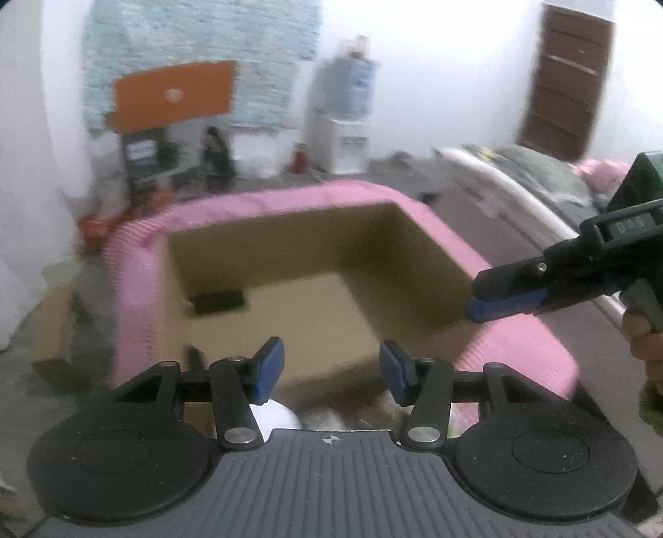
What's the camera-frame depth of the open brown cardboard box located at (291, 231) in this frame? 0.378 m.
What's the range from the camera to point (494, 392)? 0.074 m.
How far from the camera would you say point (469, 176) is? 0.779 m.
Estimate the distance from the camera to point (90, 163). 1.236 m.
